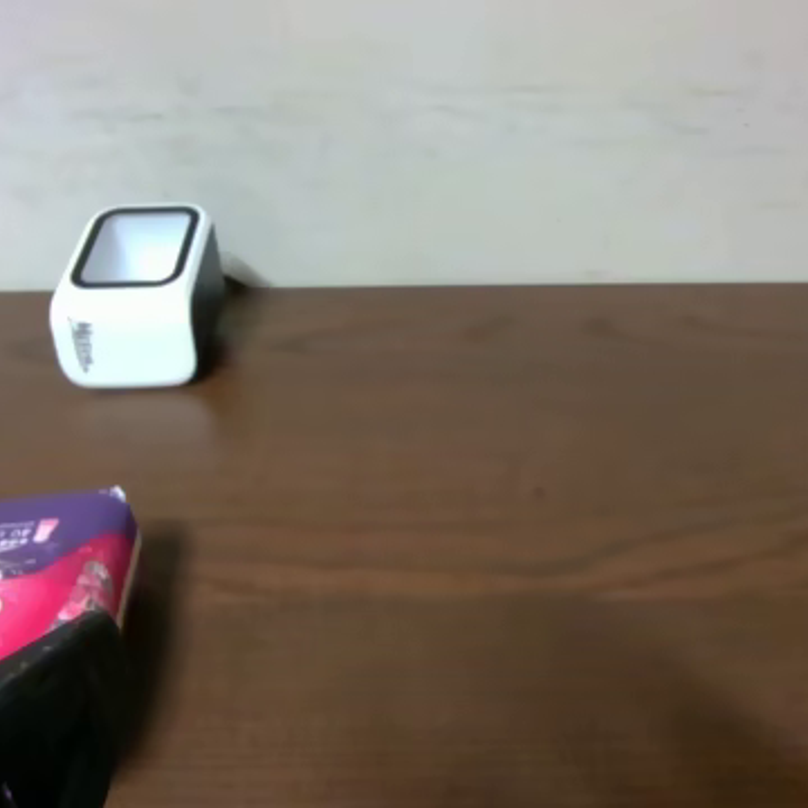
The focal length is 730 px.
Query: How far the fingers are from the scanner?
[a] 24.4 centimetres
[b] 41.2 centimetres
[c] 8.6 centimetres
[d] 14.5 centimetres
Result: b
